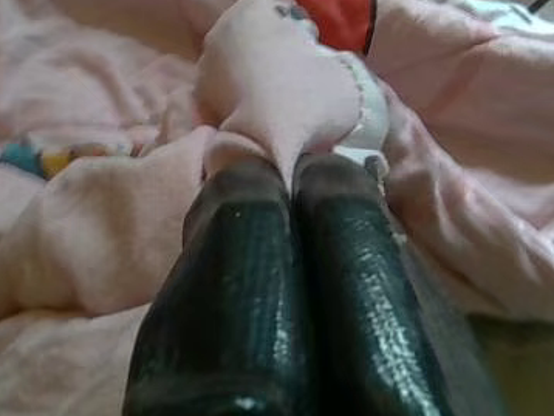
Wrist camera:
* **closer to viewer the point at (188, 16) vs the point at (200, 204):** the point at (200, 204)
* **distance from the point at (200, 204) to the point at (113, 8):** 31.8 centimeters
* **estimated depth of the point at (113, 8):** 35.6 centimeters
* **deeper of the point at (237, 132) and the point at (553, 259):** the point at (553, 259)
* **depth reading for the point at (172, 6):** 34.8 centimeters
